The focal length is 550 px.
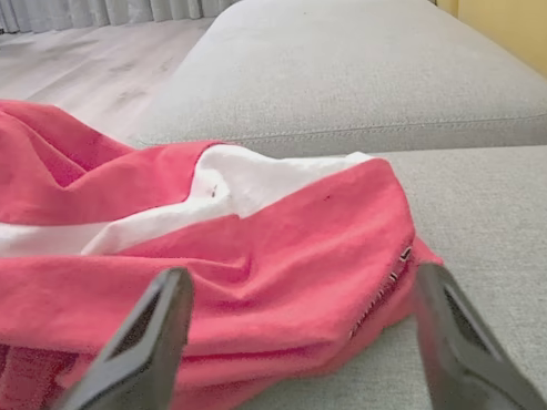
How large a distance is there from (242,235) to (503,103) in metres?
0.520

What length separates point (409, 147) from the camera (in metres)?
0.641

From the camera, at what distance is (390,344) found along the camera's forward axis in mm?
233

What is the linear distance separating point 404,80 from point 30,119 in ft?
1.730

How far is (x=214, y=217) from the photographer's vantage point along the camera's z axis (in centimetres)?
23.0

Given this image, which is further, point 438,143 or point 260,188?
point 438,143

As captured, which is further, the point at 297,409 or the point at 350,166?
the point at 350,166

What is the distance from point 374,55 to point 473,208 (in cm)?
50.0

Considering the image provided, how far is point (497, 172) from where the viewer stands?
395mm

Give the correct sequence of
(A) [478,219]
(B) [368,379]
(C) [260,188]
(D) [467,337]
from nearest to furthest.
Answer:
1. (D) [467,337]
2. (B) [368,379]
3. (C) [260,188]
4. (A) [478,219]

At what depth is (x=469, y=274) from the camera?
0.273m

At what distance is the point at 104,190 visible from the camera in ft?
0.750

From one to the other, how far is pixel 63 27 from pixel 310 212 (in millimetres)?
4016

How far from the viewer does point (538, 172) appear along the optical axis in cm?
38.9

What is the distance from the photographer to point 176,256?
0.727 feet

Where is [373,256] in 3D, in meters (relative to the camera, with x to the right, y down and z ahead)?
(0.041, 0.022, 0.225)

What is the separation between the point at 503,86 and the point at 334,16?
0.484 metres

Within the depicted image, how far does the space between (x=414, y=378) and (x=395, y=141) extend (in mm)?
452

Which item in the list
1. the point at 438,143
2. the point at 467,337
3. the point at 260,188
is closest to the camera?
the point at 467,337

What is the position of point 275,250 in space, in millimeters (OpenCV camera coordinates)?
(1, 20, 234)

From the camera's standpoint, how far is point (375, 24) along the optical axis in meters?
0.978

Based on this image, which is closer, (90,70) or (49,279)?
(49,279)

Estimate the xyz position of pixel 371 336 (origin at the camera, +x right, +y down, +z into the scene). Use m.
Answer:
(0.040, 0.055, 0.222)
